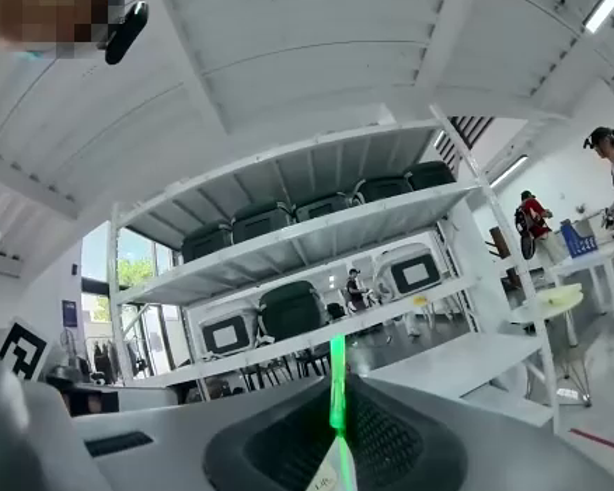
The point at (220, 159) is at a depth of 6.2 feet.
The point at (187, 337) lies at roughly 4.6 feet from the camera.
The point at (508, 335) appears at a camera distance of 2.6 feet.
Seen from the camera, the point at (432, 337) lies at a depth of 8.4 feet.
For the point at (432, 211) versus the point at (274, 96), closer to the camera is the point at (432, 211).
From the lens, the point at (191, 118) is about 5.7 feet away.
